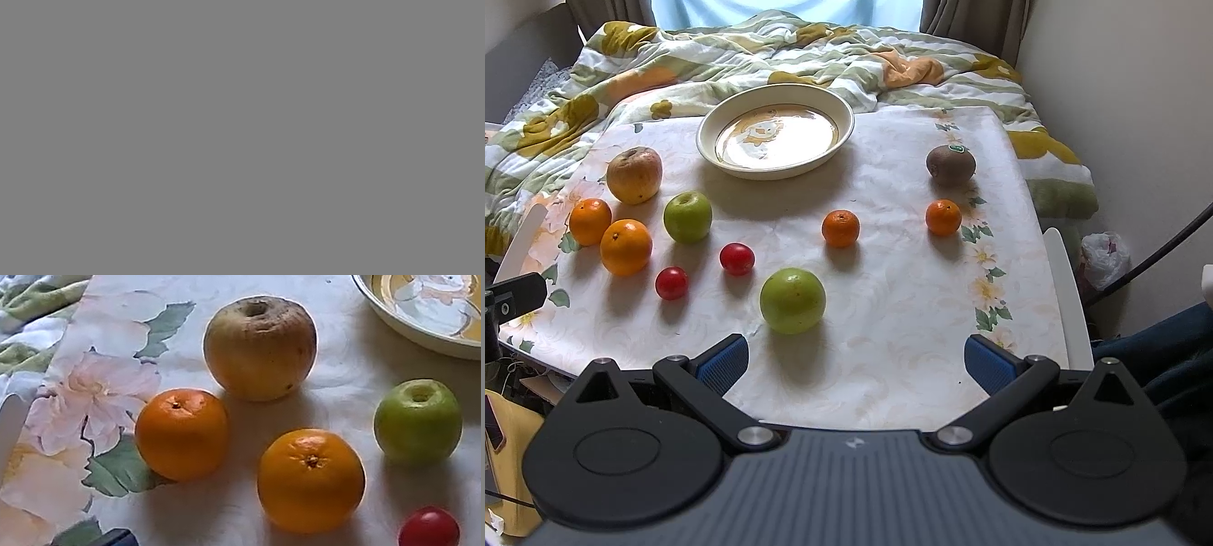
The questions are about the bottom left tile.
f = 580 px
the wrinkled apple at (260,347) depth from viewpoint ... 345 mm
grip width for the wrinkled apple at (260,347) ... 71 mm
